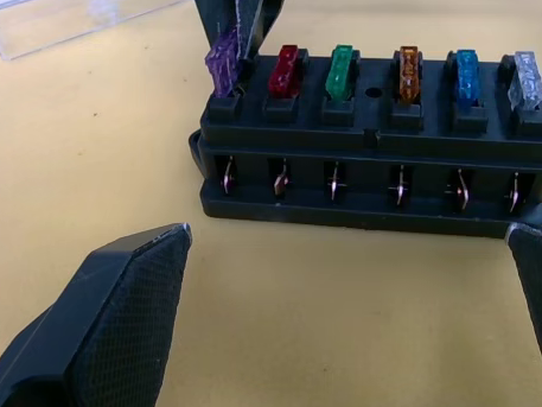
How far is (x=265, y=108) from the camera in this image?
0.401ft

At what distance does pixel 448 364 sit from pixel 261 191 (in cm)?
6.6

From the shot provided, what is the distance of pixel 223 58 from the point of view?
0.123 m

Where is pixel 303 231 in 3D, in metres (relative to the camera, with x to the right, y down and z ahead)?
(0.009, 0.008, 0.136)

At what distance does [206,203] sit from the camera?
0.438 feet

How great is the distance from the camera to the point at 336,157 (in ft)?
0.404

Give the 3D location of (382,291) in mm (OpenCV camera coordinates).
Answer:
(29, 23, 119)

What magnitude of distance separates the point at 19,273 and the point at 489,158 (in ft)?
0.429

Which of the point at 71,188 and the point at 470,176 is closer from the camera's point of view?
the point at 470,176

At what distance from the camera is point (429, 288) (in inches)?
4.66

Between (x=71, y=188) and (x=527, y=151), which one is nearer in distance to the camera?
(x=527, y=151)

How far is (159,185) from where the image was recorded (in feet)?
0.499

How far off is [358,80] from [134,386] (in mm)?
94

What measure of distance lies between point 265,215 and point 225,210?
1.1 centimetres

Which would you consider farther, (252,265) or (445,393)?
(252,265)

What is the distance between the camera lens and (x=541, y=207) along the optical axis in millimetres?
120

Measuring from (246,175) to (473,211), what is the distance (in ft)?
0.208

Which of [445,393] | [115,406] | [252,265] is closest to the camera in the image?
[115,406]

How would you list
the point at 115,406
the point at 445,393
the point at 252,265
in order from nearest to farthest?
the point at 115,406
the point at 445,393
the point at 252,265

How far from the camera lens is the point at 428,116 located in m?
0.120

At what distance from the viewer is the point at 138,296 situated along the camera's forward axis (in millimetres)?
76

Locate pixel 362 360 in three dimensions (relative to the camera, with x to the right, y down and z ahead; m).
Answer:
(0.021, 0.036, 0.107)
